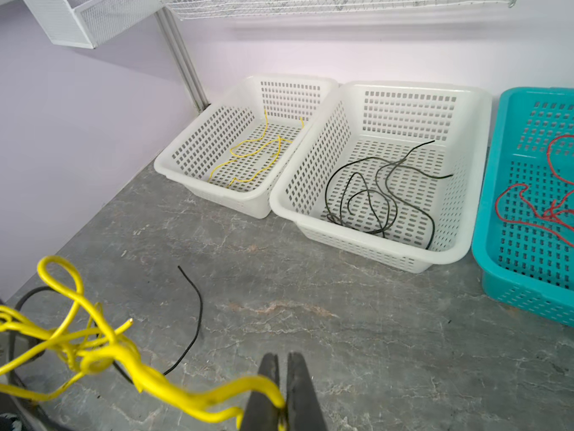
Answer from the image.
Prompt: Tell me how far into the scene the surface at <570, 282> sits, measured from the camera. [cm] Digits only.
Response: 37.5

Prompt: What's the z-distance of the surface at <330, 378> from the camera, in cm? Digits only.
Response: 36.5

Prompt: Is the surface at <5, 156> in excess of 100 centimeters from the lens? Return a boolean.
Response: false

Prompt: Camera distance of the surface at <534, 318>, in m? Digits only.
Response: 0.361

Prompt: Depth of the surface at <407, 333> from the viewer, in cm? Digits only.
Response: 37.9

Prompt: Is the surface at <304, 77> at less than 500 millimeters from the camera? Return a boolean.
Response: false

